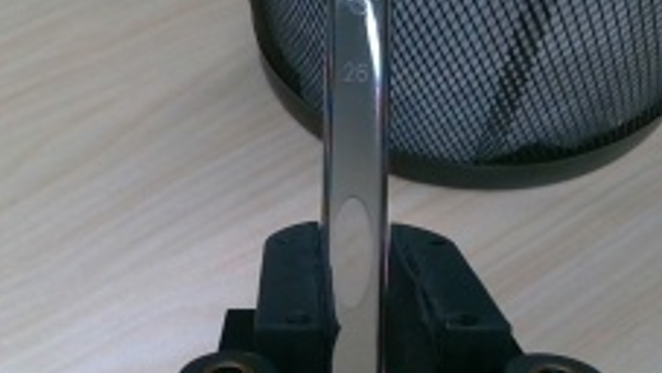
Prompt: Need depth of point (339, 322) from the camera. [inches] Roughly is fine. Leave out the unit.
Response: 3

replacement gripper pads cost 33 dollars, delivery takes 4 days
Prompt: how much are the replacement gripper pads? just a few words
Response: 33 dollars

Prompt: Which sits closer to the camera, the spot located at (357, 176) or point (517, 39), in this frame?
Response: spot located at (357, 176)

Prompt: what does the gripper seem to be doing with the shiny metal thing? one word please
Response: holding

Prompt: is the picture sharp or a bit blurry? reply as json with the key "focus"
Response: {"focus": "a bit blurry"}

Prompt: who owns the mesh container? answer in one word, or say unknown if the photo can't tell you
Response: unknown

